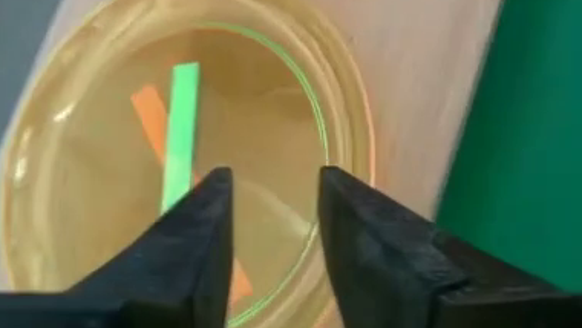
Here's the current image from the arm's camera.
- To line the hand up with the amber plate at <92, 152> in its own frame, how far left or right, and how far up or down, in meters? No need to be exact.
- Shift 0.07 meters left and 0.03 meters down.
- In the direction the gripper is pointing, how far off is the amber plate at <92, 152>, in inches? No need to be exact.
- 4 inches.
